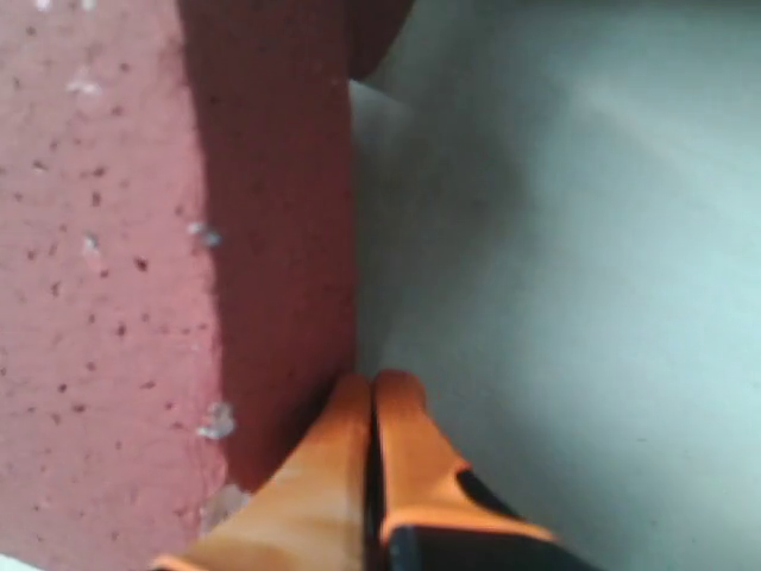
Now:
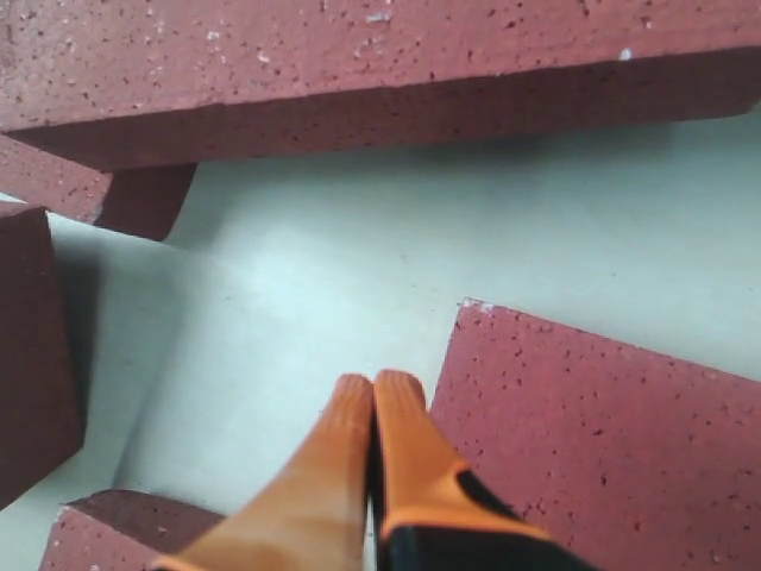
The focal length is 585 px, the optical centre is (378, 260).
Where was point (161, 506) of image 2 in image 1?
hidden
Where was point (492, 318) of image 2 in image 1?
out of view
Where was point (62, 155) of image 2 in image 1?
out of view
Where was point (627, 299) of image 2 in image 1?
out of view
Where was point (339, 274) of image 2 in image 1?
[719, 198]
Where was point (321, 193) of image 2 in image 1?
[709, 34]
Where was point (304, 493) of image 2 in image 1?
on the gripper
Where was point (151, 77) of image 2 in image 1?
out of view
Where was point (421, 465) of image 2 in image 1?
on the gripper
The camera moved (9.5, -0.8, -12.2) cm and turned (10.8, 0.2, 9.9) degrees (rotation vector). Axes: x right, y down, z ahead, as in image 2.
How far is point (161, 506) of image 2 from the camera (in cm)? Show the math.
In image 1: hidden, so can't triangulate
Depth by eye ≈ 24.9 cm
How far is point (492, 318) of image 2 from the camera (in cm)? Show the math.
In image 1: out of view, so can't triangulate
Depth by eye ≈ 19.4 cm
